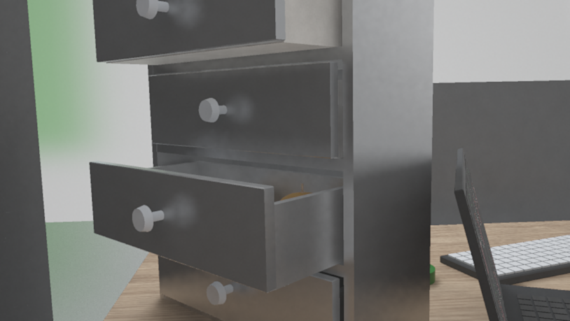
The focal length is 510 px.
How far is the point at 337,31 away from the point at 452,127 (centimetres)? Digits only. 87.7
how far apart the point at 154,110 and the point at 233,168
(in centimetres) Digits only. 13.4
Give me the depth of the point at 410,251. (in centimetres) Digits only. 59.3
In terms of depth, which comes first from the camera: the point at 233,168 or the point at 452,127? point at 233,168
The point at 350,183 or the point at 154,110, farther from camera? point at 154,110
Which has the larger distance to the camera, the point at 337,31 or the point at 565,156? point at 565,156
